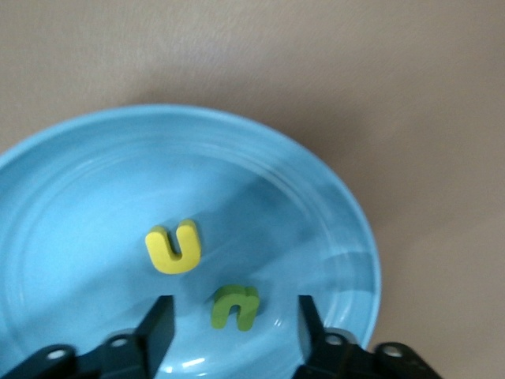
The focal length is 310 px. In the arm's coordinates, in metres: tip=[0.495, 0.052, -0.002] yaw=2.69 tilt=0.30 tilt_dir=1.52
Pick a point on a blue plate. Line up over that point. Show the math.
Blue plate: pixel (87, 185)
Spot straight below the gripper: (235, 308)
Error right in the picture ≈ -0.063 m
Error up in the picture ≈ 0.073 m
Picture right, in the arm's axes = (cos(yaw), sin(yaw)) = (cos(2.69), sin(2.69)) = (-0.900, 0.436)
Picture up, in the arm's axes = (-sin(yaw), cos(yaw)) = (-0.436, -0.900)
Move = error right × picture right + error up × picture up = -0.063 × (-0.900, 0.436) + 0.073 × (-0.436, -0.900) = (0.025, -0.093) m
New position = tip + move = (0.495, 0.052) + (0.025, -0.093) = (0.520, -0.041) m
Distance to move = √(0.025² + (-0.093)²) = 0.096 m
Lined up already (within 0.02 m)? 0.096 ≥ 0.02, so no
